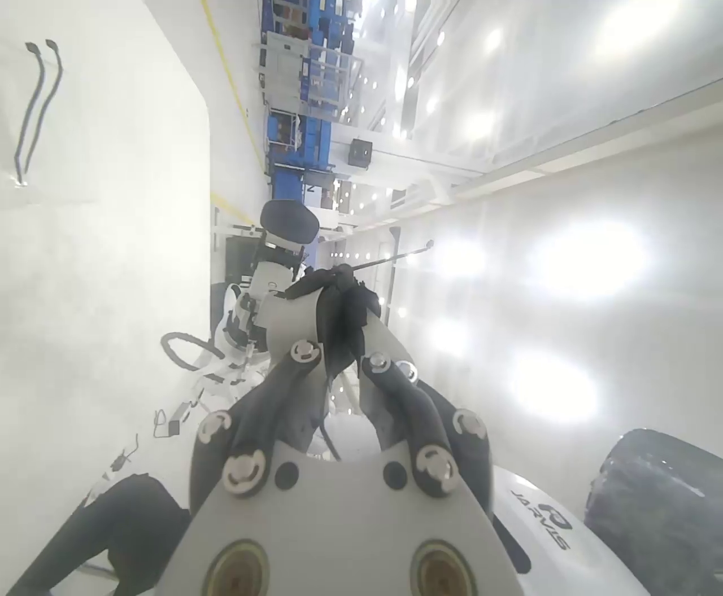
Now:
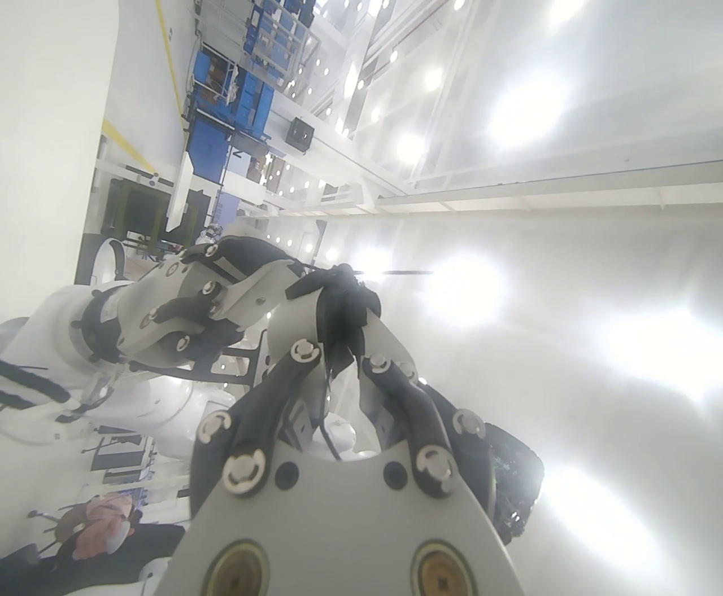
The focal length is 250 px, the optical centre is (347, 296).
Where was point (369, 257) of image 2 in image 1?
[453, 251]
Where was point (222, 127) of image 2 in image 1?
[295, 171]
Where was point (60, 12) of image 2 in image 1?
[173, 129]
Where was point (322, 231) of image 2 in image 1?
[397, 237]
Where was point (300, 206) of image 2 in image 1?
[372, 219]
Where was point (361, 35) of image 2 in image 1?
[403, 35]
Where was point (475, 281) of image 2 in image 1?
[602, 250]
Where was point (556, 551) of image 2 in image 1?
out of view
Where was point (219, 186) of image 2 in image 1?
hidden
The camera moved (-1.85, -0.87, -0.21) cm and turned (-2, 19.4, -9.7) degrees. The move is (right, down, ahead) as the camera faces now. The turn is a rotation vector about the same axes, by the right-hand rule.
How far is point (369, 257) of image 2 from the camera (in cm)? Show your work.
Match in image 1: (453, 251)
Lens distortion: small
Corrected for the turn = (453, 251) rotated by (2, -19.4, 9.7) degrees = (369, 256)
Shift in y = 256 − 257 = -1 px, too small to triangulate
Depth ≈ 425.8 cm
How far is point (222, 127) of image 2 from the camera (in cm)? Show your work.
Match in image 1: (295, 171)
Lens distortion: small
Corrected for the turn = (295, 171) rotated by (2, -19.4, 9.7) degrees = (222, 127)
Shift in x = 222 − 222 = 0 px, too small to triangulate
Depth ≈ 430.3 cm
